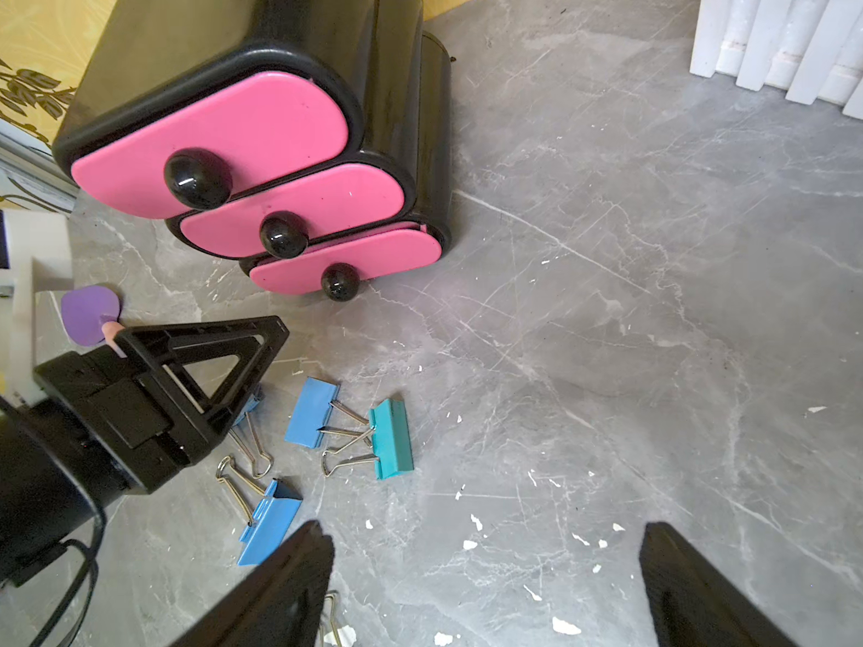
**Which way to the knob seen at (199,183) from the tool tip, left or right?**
left

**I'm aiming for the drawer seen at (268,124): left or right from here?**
left

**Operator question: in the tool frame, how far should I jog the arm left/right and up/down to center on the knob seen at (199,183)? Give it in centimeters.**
left by 15.6, up by 6.4

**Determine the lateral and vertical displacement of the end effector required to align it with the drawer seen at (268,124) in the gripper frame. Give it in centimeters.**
left by 11.7, up by 9.2

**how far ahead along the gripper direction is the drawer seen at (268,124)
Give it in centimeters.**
16.4

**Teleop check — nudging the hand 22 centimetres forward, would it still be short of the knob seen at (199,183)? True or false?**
False

